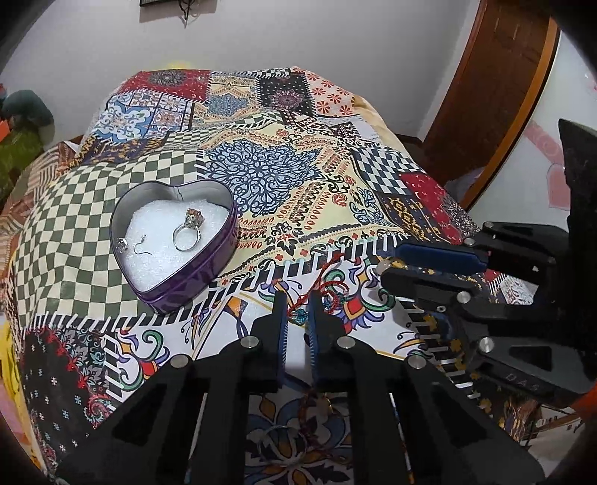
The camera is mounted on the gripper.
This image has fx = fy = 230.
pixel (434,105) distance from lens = 156 cm
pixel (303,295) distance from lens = 13 cm
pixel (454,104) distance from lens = 134 cm
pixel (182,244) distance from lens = 14 cm
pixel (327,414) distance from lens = 9 cm
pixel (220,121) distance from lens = 40 cm
